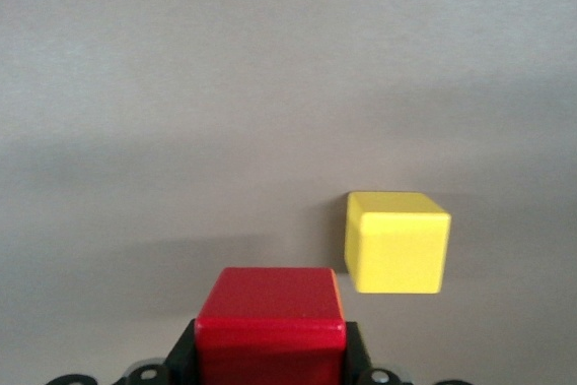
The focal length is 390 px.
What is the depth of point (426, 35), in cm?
23.9
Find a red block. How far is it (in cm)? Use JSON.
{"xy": [268, 350], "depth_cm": 12.7}
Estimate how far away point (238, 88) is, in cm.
24.6
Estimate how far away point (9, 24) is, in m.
0.232
